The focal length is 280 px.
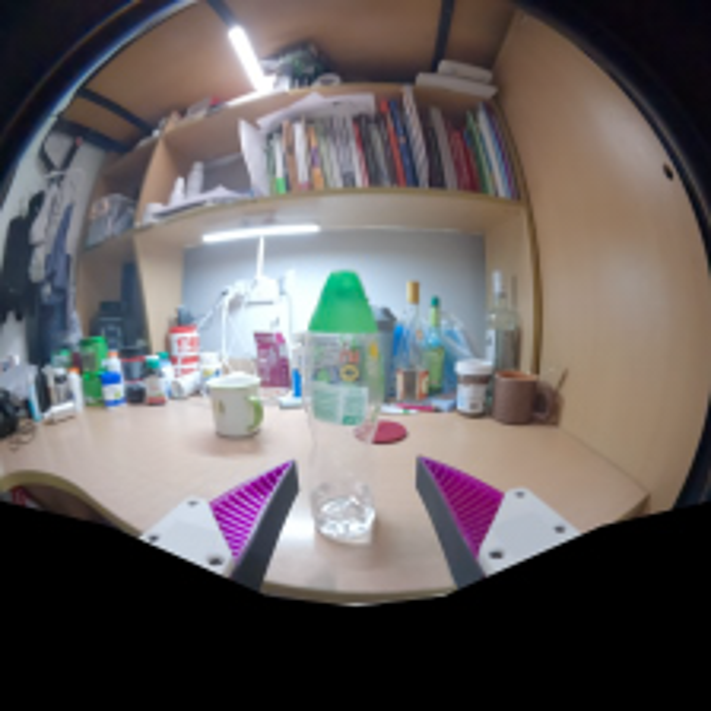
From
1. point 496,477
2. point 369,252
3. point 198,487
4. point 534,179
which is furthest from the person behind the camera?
point 369,252

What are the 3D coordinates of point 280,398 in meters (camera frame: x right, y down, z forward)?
(-0.168, 0.099, 0.606)

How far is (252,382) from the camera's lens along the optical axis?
432 millimetres

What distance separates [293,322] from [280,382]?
26.2 cm

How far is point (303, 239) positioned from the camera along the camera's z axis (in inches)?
34.36

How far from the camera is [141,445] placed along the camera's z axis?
1.098ft

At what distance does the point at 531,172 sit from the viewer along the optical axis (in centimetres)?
42.3

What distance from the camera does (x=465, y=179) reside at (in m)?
0.515

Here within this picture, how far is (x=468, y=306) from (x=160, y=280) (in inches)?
39.03

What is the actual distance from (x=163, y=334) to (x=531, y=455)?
3.148 ft

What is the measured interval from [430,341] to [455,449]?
0.311m

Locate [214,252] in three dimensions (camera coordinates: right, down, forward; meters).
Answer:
(-0.530, -0.382, 0.896)

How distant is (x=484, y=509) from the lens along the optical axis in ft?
0.294

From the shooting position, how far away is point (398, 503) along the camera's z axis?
26.8 centimetres

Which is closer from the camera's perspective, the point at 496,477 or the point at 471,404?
the point at 496,477

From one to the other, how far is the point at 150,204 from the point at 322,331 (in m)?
0.682

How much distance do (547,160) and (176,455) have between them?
0.864 meters

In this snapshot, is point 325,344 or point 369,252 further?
point 369,252

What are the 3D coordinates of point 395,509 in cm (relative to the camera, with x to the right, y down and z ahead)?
(4.2, 16.3, 25.7)

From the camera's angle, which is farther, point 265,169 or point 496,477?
point 265,169

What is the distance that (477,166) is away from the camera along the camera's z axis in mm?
508

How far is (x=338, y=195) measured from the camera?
19.40 inches

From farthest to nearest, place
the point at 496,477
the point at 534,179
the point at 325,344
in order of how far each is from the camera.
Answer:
the point at 534,179 → the point at 496,477 → the point at 325,344
